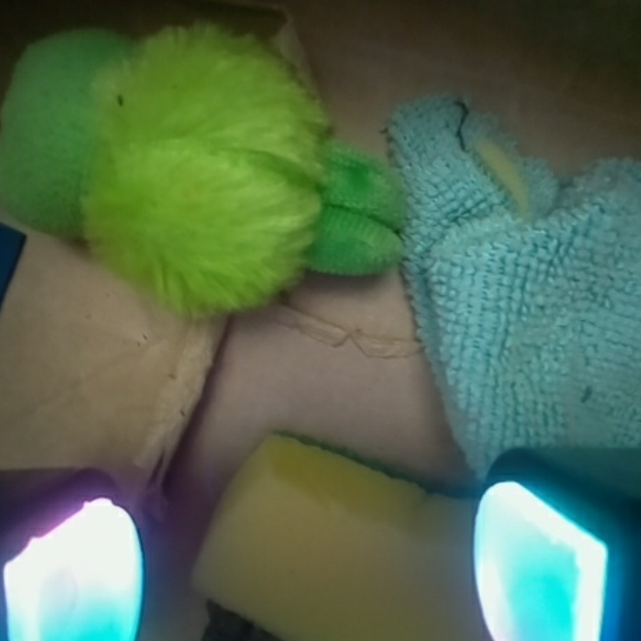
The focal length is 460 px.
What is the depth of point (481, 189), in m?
0.086
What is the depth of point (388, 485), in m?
0.090
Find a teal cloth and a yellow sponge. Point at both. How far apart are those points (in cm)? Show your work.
Teal cloth: pixel (579, 321), depth ≈ 8.4 cm
Yellow sponge: pixel (335, 553), depth ≈ 8.0 cm
Gap across the image ≈ 6.2 cm
Depth gap = 8.4 - 8.0 = 0.4 cm
Distance = √(gap across the image² + depth gap²) = √(6.2² + 0.4²) = 6.2 cm
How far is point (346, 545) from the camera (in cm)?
8.0
